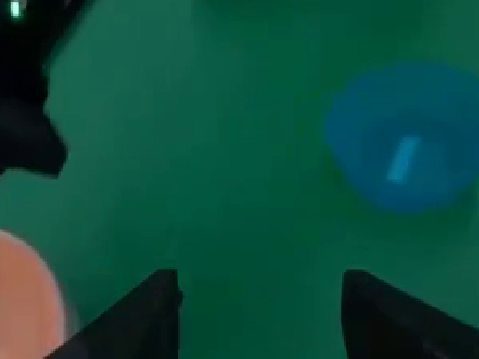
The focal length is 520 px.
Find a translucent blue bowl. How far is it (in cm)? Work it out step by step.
Position in the image: (415, 126)
Edge pixels: (356, 187), (470, 74)
Apparent size = √((470 - 356)² + (187 - 74)²) = 161 px
Actual size ≈ 12.0 cm
Distance = focal length × actual size / apparent size = 520 × 12.0 / 161 = 38.8 cm
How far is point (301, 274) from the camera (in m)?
0.382
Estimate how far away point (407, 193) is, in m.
0.387
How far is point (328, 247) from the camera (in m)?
0.388
